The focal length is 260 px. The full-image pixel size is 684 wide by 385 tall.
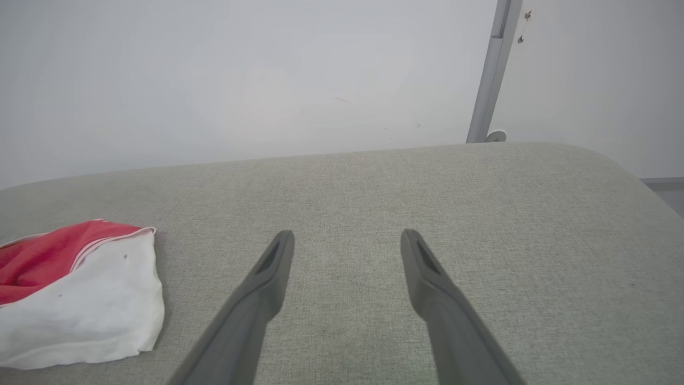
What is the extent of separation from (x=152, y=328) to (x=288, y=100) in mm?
408

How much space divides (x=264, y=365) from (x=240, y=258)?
3.82 inches

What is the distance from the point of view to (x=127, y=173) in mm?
407

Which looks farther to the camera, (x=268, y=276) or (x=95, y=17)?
(x=95, y=17)

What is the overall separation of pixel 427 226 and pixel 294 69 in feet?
1.185

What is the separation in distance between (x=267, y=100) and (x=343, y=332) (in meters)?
0.433

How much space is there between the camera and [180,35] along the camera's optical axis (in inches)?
16.68

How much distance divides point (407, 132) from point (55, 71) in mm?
666

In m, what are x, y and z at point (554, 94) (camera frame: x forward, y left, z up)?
(0.544, -0.448, 0.206)

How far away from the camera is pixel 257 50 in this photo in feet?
1.450

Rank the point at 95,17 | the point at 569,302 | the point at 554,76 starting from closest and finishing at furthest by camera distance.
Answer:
the point at 569,302
the point at 95,17
the point at 554,76

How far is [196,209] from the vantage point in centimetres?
30.9

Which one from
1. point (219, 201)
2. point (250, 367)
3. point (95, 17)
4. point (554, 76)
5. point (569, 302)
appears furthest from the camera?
point (554, 76)

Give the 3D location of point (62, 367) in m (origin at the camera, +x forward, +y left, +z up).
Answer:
(0.193, 0.220, -0.138)

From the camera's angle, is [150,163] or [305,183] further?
[150,163]

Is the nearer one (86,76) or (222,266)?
(222,266)

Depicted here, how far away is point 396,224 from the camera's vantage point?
0.877ft

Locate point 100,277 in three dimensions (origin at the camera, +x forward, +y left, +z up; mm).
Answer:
(207, 196, -69)

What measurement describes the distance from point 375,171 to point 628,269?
0.840ft

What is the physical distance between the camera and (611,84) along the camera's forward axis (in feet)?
1.740

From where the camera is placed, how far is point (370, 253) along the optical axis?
24.2 centimetres

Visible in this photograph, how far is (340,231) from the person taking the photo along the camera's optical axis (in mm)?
265

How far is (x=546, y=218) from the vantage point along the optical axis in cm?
26.1
